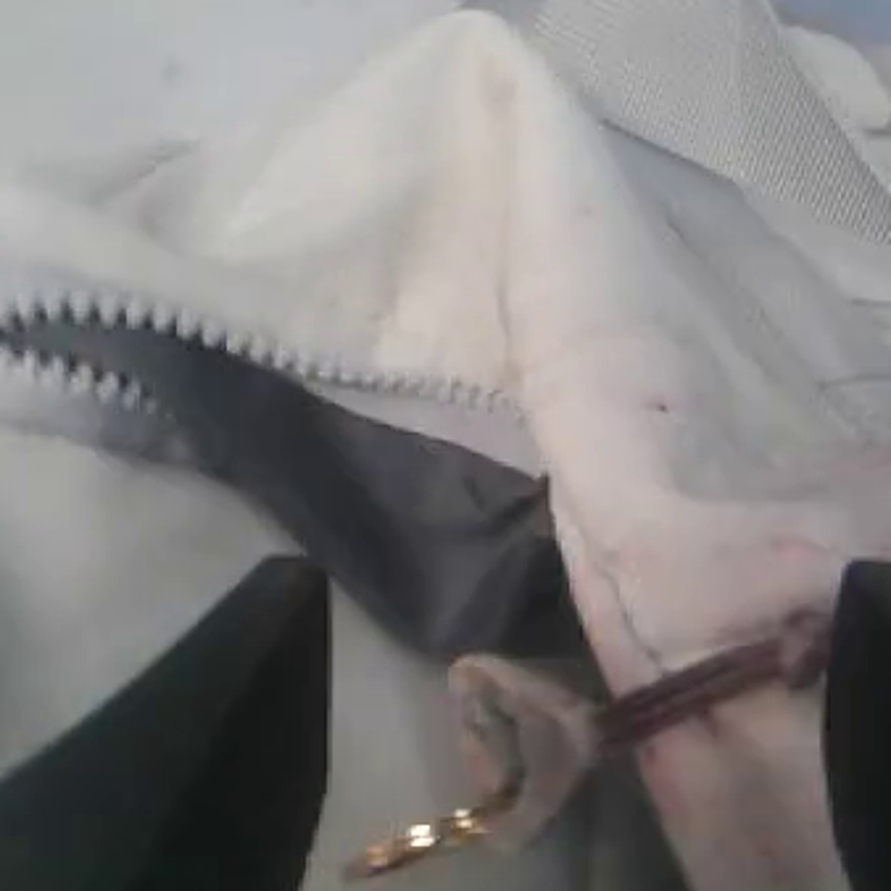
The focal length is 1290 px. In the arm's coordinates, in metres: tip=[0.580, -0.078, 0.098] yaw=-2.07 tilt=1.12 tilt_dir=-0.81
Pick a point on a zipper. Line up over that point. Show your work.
Zipper: at (170, 354)
Where the gripper would land: (219, 876)
Error right in the picture ≈ -0.031 m
Error up in the picture ≈ 0.053 m
Picture right, in the arm's axes = (cos(yaw), sin(yaw)) = (cos(-2.07), sin(-2.07)) = (-0.479, -0.878)
Picture up, in the arm's axes = (-sin(yaw), cos(yaw)) = (0.878, -0.479)
Move = error right · picture right + error up · picture up = -0.031 · (-0.479, -0.878) + 0.053 · (0.878, -0.479) = (0.061, 0.002) m
Goal = tip + move = (0.580, -0.078) + (0.061, 0.002) = (0.641, -0.076) m
Distance to move = √(0.061² + 0.002²) = 0.061 m
Lined up before moving (within 0.02 m)? 0.061 ≥ 0.02, so no
